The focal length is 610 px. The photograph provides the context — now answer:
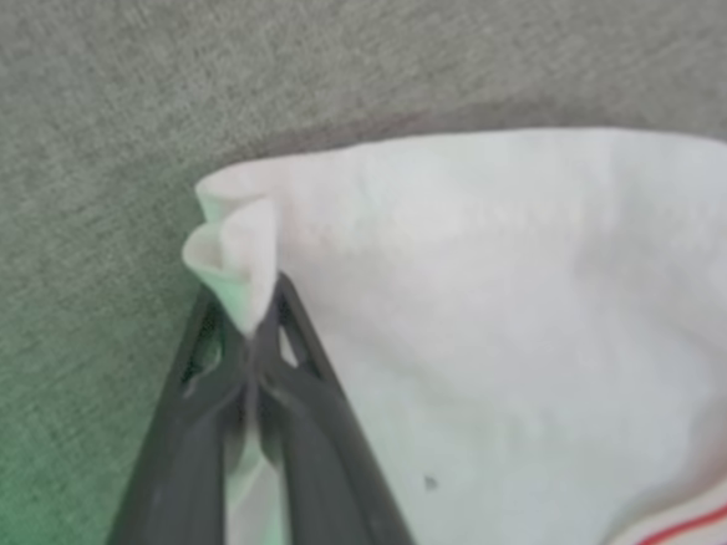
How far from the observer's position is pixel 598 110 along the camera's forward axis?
156mm

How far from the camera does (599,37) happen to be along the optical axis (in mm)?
154

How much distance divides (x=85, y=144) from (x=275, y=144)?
1.42 inches

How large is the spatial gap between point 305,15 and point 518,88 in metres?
0.05

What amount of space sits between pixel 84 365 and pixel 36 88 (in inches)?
1.95

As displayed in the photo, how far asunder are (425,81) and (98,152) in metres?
0.07

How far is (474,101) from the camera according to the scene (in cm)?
13.8

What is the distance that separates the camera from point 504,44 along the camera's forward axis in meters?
0.14

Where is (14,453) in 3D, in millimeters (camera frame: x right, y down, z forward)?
(-60, 32, 101)

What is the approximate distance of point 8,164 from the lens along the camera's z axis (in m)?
0.09

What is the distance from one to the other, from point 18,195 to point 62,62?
0.03 metres

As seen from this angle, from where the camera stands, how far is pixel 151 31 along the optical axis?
103 millimetres

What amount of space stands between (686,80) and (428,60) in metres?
0.08

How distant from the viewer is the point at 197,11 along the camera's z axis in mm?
107

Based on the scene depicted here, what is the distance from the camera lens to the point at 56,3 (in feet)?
0.31

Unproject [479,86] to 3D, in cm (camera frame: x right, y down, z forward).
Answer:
(2.6, -4.2, 13.8)

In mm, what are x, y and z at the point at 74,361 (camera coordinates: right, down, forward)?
(-51, 16, 104)

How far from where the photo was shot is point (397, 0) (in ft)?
0.41
